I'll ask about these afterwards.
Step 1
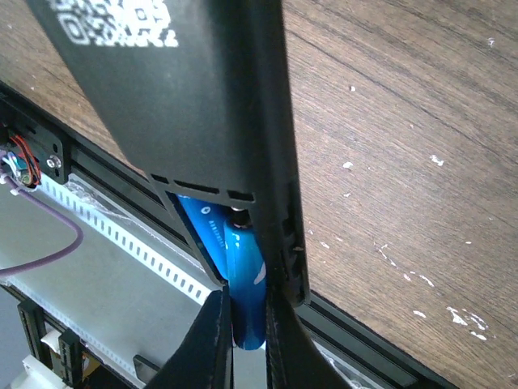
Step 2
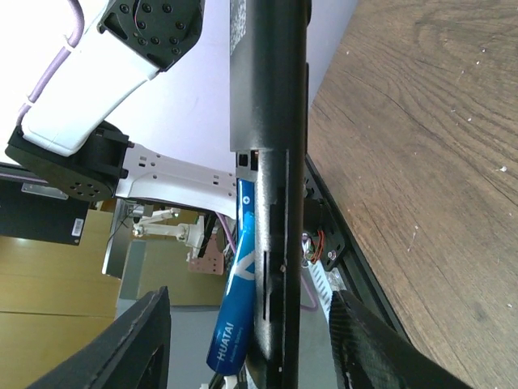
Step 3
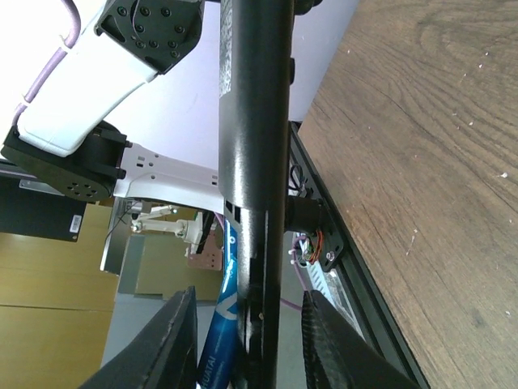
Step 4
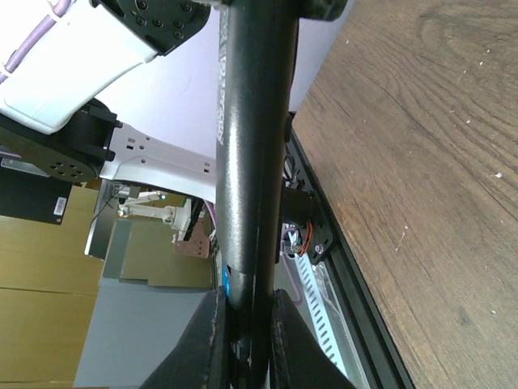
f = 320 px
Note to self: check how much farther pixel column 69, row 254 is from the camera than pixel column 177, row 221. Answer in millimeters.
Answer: The extra depth of pixel column 69, row 254 over pixel column 177, row 221 is 1769 mm.
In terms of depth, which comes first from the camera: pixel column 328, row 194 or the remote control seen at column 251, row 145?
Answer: Out of pixel column 328, row 194 and the remote control seen at column 251, row 145, closest to the camera is the remote control seen at column 251, row 145.
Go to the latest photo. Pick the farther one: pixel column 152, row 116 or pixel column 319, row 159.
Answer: Out of pixel column 152, row 116 and pixel column 319, row 159, the one further from the camera is pixel column 152, row 116.
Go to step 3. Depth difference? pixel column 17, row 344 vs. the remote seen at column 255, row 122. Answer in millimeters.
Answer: With the remote seen at column 255, row 122 set to zero depth, pixel column 17, row 344 sits at 2861 mm.
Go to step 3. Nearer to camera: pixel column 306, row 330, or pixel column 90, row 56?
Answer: Comparing pixel column 306, row 330 with pixel column 90, row 56, the nearer to the camera is pixel column 306, row 330.
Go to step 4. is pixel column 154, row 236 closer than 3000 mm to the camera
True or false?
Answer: false
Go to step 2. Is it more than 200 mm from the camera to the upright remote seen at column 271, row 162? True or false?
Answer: false
